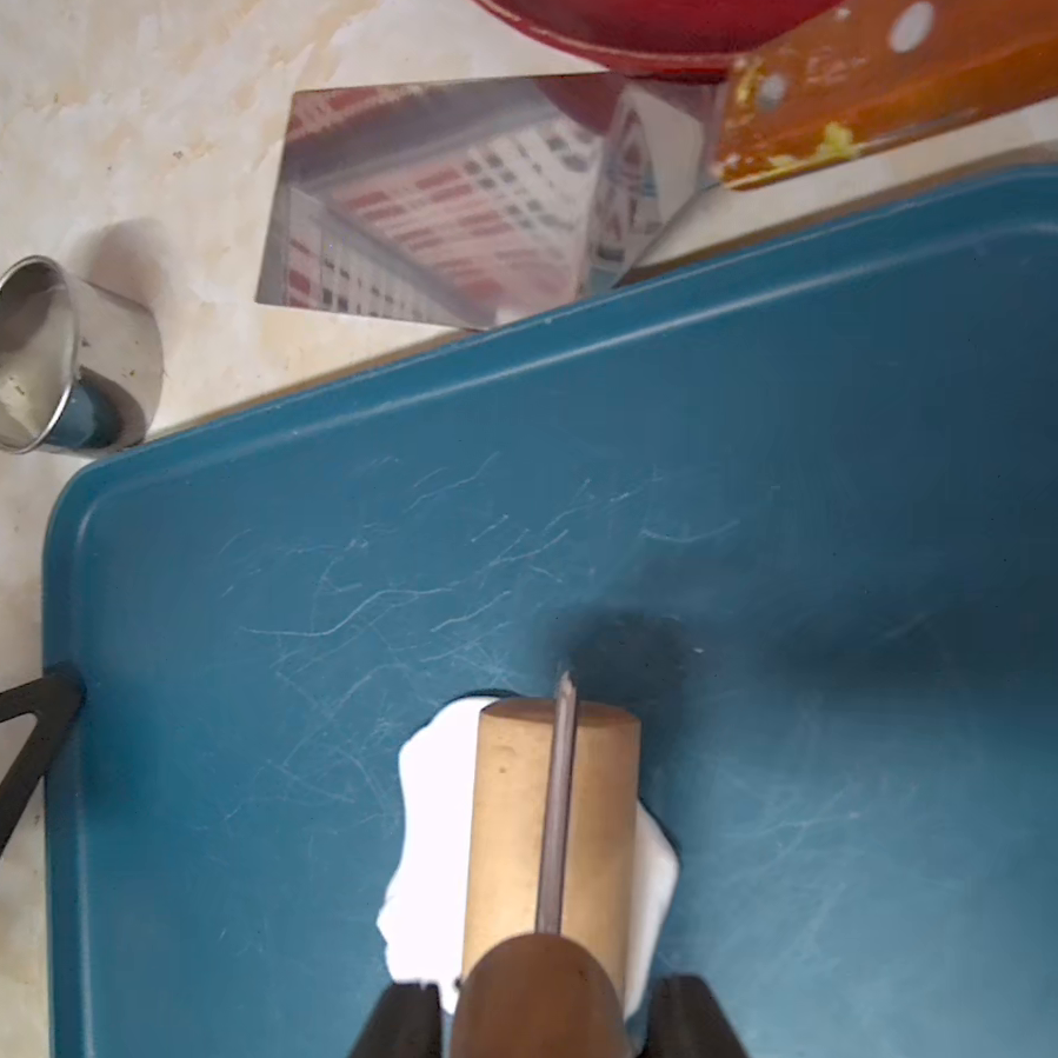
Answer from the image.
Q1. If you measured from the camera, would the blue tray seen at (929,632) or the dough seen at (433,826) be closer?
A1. blue tray

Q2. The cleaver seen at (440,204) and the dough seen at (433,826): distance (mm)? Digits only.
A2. 163

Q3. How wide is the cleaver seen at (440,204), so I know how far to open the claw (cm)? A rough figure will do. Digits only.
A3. 7

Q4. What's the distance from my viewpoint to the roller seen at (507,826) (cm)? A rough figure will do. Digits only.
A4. 16

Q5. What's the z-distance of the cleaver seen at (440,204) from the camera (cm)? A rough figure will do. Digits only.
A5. 23

